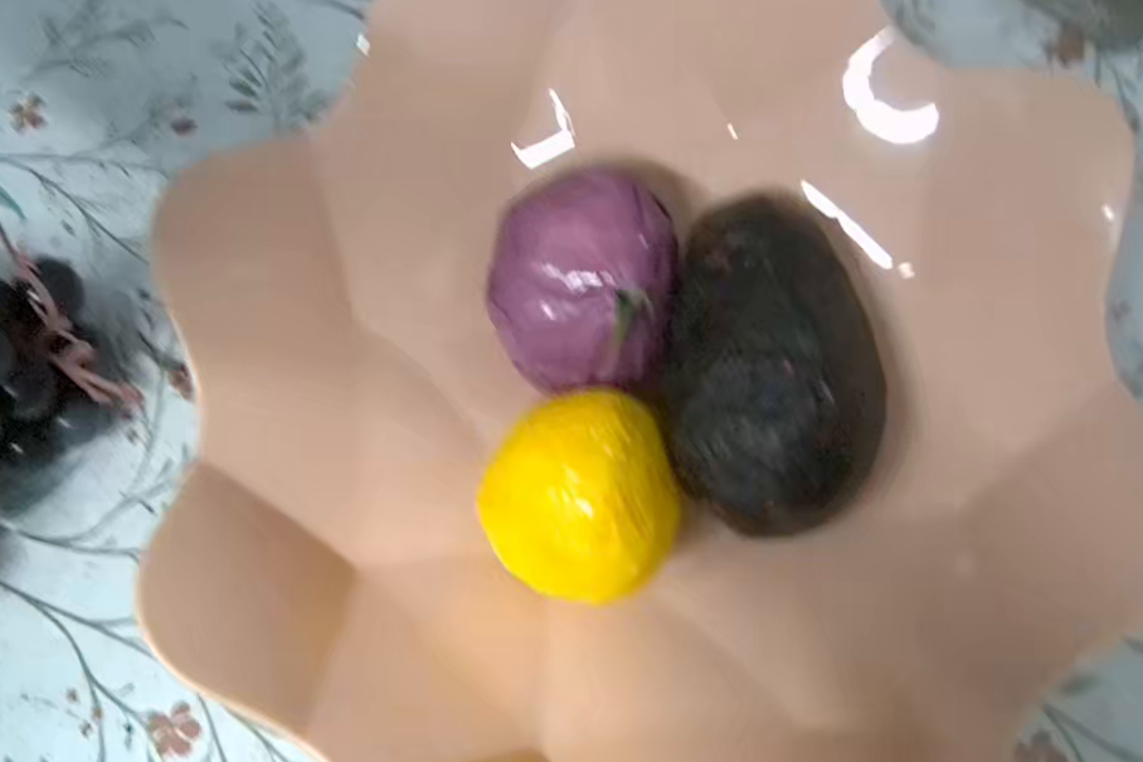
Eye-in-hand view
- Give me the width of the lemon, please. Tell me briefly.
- I'd put it at 4.9 centimeters.
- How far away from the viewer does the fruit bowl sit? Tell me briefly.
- It's 21.8 centimeters away.
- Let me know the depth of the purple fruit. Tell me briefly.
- 21.4 centimeters, roughly.
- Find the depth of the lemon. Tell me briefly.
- That's 20.5 centimeters.
